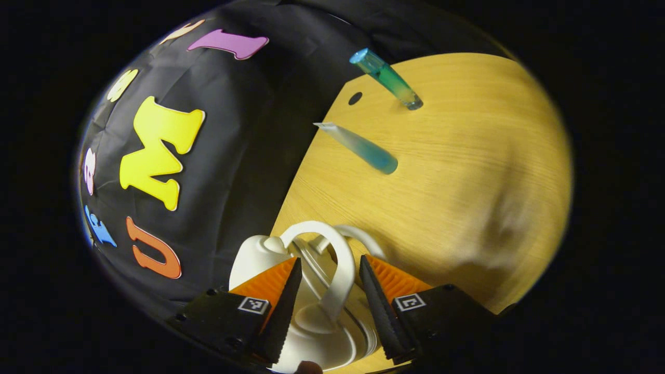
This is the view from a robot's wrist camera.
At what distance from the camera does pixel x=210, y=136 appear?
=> 37.8 cm
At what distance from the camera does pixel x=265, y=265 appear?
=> 14.4 cm
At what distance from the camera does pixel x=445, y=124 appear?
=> 18.0 cm
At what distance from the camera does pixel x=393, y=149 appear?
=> 25.1 cm
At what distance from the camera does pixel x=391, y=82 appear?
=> 18.7 cm
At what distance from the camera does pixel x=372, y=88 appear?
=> 36.5 cm
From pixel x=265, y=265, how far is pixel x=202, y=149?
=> 46.1 cm
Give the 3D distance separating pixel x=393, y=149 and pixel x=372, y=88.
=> 26.8 cm
